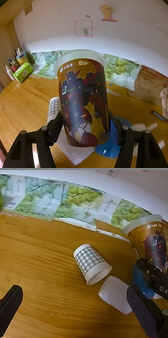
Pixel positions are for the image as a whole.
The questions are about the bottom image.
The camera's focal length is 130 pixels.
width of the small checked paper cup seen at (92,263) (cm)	5.8
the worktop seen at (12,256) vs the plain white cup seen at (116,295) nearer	plain white cup
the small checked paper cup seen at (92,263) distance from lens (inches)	10.7
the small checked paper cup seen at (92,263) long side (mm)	103
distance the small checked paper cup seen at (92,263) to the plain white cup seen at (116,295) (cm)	9.0
